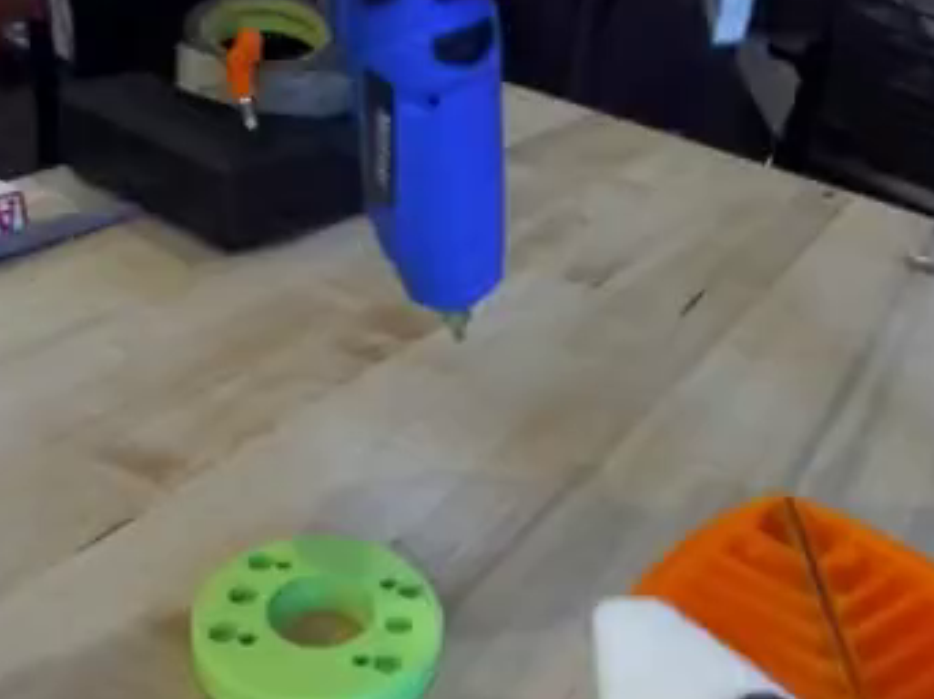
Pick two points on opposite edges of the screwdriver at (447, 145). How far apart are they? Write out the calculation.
Physical span: about 4.4 cm
Opposite edges: (361, 160), (504, 136)
Span in the image = sqrt((504 - 361)^2 + (160 - 136)^2) = 145 px
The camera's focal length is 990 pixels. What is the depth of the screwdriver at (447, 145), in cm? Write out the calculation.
Distance from the camera = focal length * physical span / span in the image = 990 * 4.4 / 145 = 30.0 cm
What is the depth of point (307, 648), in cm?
34.7
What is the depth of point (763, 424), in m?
0.560
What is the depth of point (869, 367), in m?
0.642
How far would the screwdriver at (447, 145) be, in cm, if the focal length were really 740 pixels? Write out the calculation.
Distance from the camera = focal length * physical span / span in the image = 740 * 4.4 / 145 = 22.5 cm
